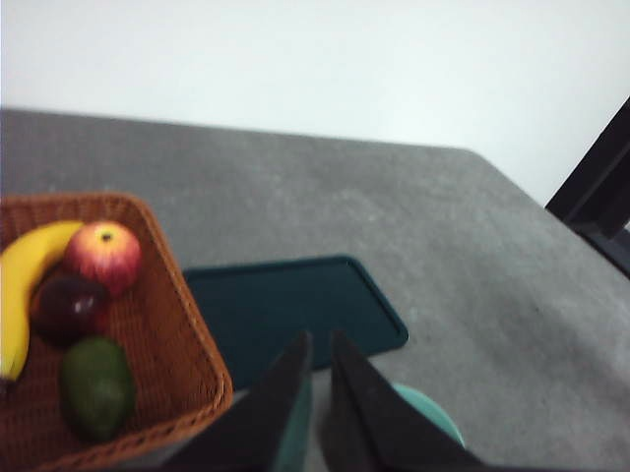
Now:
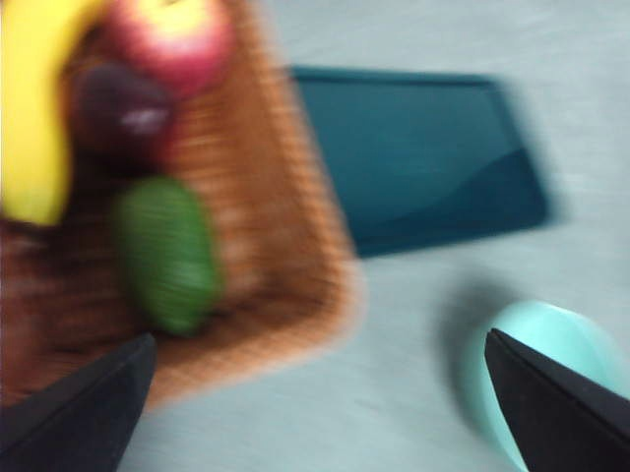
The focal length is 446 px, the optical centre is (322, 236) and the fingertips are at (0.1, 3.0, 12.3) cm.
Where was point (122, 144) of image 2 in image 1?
[69, 320]
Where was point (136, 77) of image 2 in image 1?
[82, 281]
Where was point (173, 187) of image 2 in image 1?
[103, 340]
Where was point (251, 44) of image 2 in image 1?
[158, 253]
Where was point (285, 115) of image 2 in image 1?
[181, 289]
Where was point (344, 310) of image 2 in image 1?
[229, 398]
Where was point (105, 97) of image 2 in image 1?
[60, 294]
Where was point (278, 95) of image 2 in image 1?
[175, 279]
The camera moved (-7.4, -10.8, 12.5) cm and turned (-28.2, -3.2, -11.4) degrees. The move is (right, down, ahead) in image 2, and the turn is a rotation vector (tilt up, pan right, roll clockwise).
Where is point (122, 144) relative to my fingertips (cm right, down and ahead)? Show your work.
In image 1: (69, 320)
Lens distortion: small
Corrected for the turn = (69, 320) rotated by (28.2, 3.2, 11.4) degrees = (98, 45)
Disparity in y = 45 − 144 = -99 px
Pixels from centre = 45 − 236 = -191 px
Depth = (focal length × move down − pixels from centre × move ahead) / disparity = (446 × (-10.8) − (-191) × 12.5) / (-99) = (-4816.8 − (-2387.5)) / (-99) = -2429.3 / (-99) = 24.5 cm
Right of the camera = (x − centre x) × depth / focal length = (122 − 322) × 24.5 / 446 = -11.0 cm
Down from the camera = (y − centre y) × depth / focal length = (144 − 236) × 24.5 / 446 = -5.1 cm
From the fingertips = (right, down, depth) − fingertips = (-11.0, -5.1, 24.5) − (0.1, 3.0, 12.3) = (-11.1, -8.1, 12.2) cm
Between the fingers? no
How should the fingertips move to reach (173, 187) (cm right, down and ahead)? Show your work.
In image 1: (103, 340)
Lens distortion: small
Corrected for the turn = (103, 340) rotated by (28.2, 3.2, 11.4) degrees = (133, 73)
Disparity in y = 73 − 187 = -114 px
Pixels from centre = 73 − 236 = -163 px
Depth = (focal length × move down − pixels from centre × move ahead) / disparity = (446 × (-10.8) − (-163) × 12.5) / (-114) = (-4816.8 − (-2037.5)) / (-114) = -2779.3 / (-114) = 24.4 cm
Right of the camera = (x − centre x) × depth / focal length = (173 − 322) × 24.4 / 446 = -8.2 cm
Down from the camera = (y − centre y) × depth / focal length = (187 − 236) × 24.4 / 446 = -2.7 cm
From the fingertips = (right, down, depth) − fingertips = (-8.2, -2.7, 24.4) − (0.1, 3.0, 12.3) = (-8.3, -5.7, 12.1) cm
Between the fingers? no
